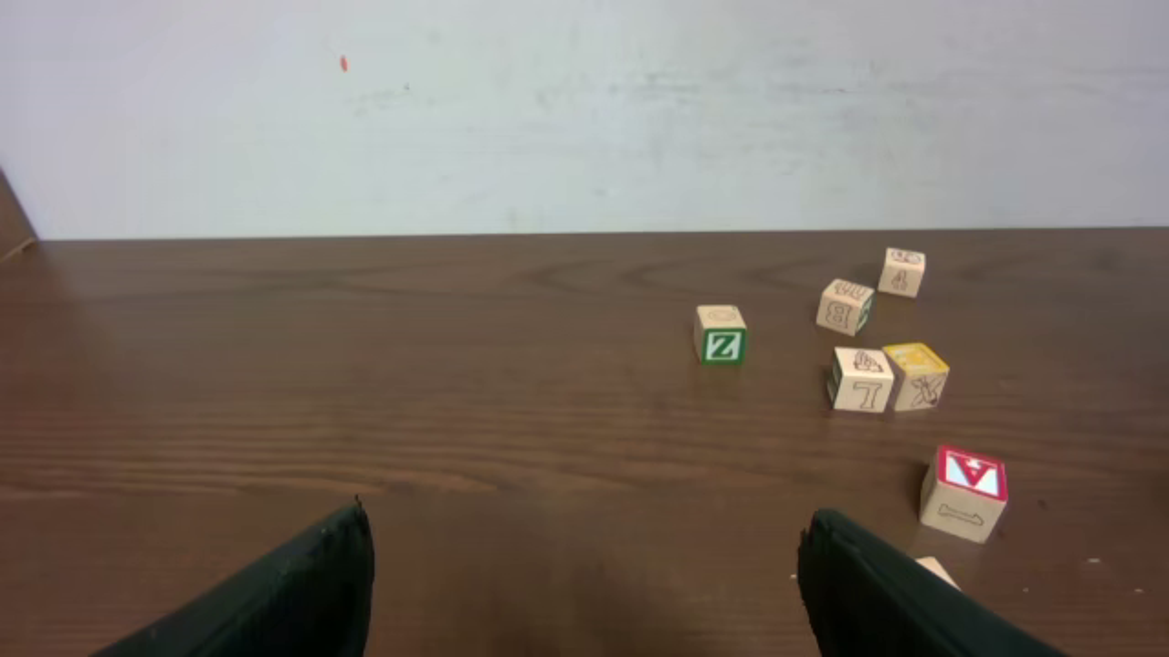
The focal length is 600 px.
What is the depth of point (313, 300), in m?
0.49
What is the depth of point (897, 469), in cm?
32.9
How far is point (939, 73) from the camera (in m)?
0.54
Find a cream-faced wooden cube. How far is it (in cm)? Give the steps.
Position in the image: (963, 486)
Edge pixels: (951, 532), (977, 456)
Apparent span = sqrt((977 - 951)**2 + (532 - 456)**2) = 80 px
True span ~ 4.0 cm
Distance from the camera = focal length * true span / apparent span = 600 * 4.0 / 80 = 30.0 cm
